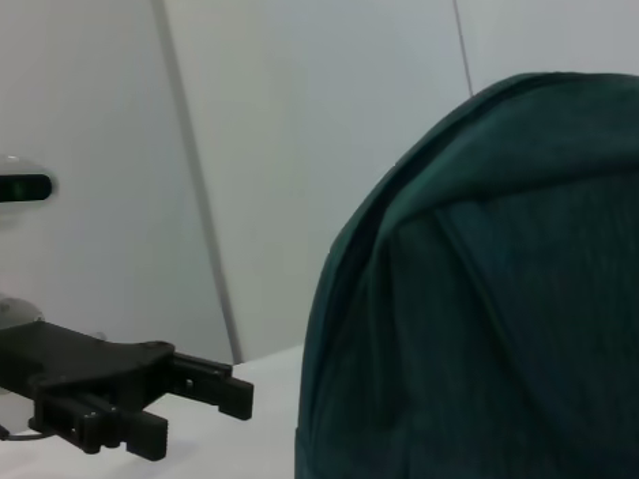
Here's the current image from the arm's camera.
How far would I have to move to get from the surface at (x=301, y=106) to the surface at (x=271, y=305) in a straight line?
About 0.36 m.
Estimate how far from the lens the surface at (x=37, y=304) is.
About 1.33 m.
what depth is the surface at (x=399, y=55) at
About 0.81 m.
